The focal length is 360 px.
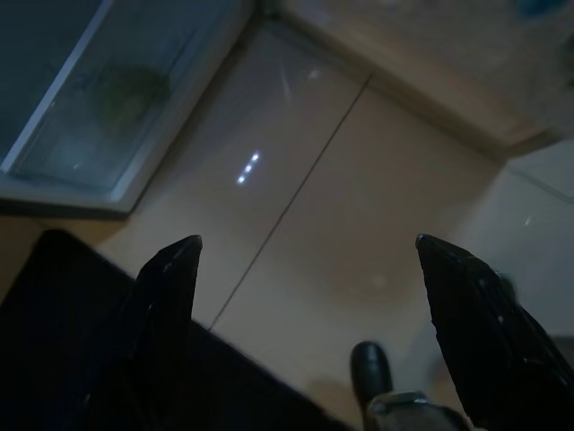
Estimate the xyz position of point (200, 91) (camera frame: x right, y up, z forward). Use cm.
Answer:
(-16.4, 23.7, 67.6)

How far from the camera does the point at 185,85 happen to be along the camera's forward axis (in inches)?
24.83

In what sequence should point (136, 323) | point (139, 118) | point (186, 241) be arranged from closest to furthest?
point (136, 323) → point (186, 241) → point (139, 118)

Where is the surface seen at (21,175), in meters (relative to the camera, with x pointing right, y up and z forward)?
(-0.332, 0.051, 0.441)

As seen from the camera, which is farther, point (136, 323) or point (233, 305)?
point (233, 305)

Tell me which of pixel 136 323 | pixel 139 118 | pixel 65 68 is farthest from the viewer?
pixel 139 118

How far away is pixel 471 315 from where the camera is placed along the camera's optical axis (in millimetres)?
80

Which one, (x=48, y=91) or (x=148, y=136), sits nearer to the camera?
(x=48, y=91)

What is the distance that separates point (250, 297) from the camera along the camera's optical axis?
0.688 meters

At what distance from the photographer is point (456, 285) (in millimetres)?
87

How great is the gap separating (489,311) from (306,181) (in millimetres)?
626

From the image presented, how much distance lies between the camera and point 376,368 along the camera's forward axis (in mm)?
640

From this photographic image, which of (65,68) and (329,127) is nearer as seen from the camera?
(65,68)

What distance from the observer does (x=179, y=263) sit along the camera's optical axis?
0.093 m

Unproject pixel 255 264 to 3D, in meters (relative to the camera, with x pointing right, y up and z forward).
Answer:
(-0.062, -0.092, 0.692)

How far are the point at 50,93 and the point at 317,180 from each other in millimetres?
441

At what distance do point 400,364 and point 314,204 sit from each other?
1.112 ft

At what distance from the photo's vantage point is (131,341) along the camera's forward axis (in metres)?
0.066

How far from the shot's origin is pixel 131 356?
0.064 m

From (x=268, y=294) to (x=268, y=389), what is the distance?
0.176m

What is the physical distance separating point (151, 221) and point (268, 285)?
0.864 feet

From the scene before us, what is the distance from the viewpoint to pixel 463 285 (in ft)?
0.273

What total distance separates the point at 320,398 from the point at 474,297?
2.206 feet
